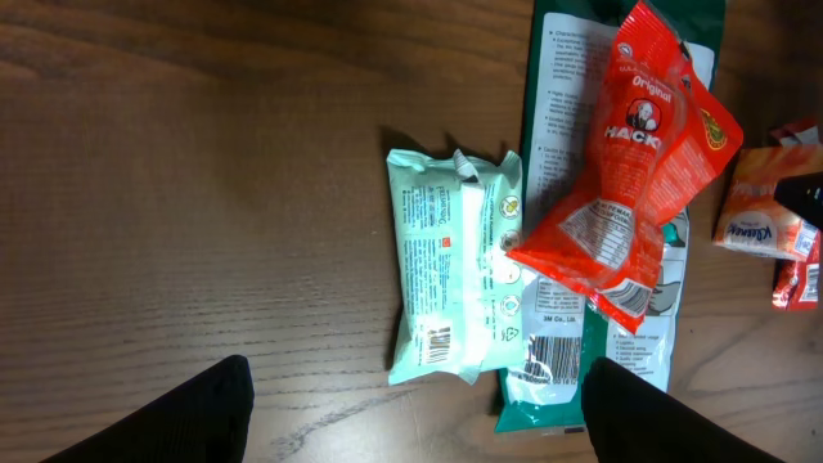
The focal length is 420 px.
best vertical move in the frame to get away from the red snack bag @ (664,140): down
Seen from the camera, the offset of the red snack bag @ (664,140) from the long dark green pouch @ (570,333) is 0.030 metres to the right, 0.111 metres up and 0.051 metres back.
